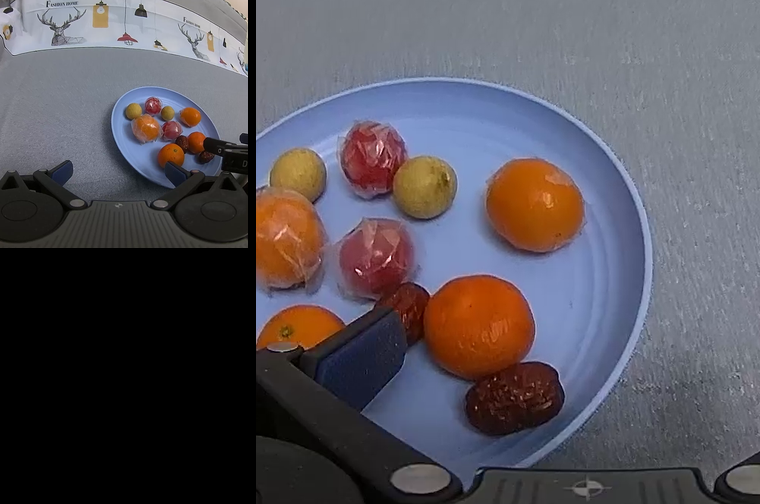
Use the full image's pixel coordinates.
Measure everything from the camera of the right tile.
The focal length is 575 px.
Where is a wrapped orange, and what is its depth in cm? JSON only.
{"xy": [534, 205], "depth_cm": 21.4}
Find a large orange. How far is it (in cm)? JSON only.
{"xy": [479, 327], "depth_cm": 17.9}
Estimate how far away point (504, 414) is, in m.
0.168
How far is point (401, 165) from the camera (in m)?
0.237
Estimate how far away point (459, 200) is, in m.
0.244
